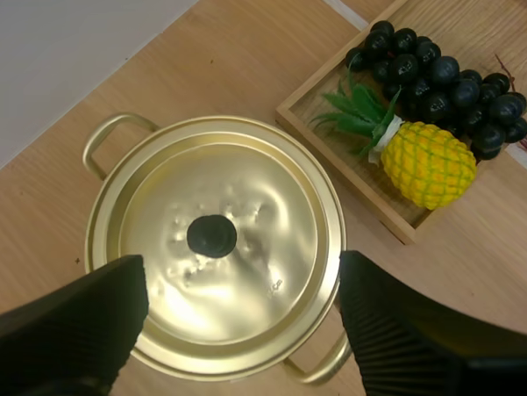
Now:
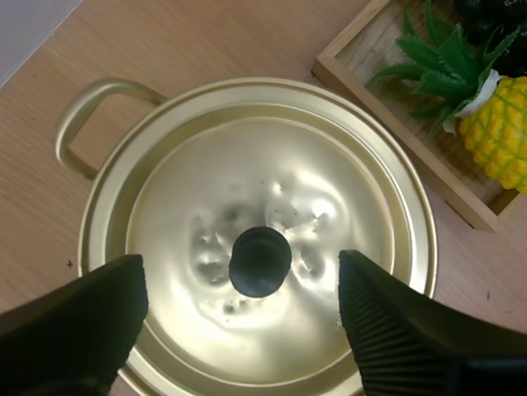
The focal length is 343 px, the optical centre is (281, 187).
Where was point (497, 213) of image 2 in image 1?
[415, 228]
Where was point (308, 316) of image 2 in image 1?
[248, 285]
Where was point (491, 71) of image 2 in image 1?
[394, 117]
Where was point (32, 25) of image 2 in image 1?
[79, 85]
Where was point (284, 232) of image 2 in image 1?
[233, 219]
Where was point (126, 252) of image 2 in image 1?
[120, 237]
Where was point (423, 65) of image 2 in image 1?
[345, 112]
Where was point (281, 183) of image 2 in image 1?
[234, 187]
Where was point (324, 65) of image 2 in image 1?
[281, 114]
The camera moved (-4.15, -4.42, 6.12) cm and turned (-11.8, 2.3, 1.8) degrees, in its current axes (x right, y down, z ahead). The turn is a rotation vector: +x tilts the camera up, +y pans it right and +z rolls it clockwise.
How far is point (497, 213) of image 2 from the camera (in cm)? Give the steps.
Same point in image 1: (415, 228)
Lens distortion: small
Corrected for the turn = (415, 228) rotated by (11.8, -2.3, -1.8) degrees = (399, 153)
Shift in x = 399 − 497 = -98 px
Pixels from centre = 399 − 281 = 118 px
Depth = (focal length × move right − pixels from centre × move ahead) / shift = (343 × (-4.15) − 118 × 6.12) / (-98) = (-1423.45 − 722.16) / (-98) = -2145.61 / (-98) = 21.9 cm
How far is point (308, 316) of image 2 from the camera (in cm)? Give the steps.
Same point in image 1: (248, 285)
Lens distortion: small
Corrected for the turn = (248, 285) rotated by (11.8, -2.3, -1.8) degrees = (237, 213)
Shift in y = 213 − 316 = -103 px
Pixels from centre = 213 − 187 = 26 px
Depth = (focal length × move down − pixels from centre × move ahead) / shift = (343 × (-4.42) − 26 × 6.12) / (-103) = (-1516.06 − 159.12) / (-103) = -1675.18 / (-103) = 16.3 cm
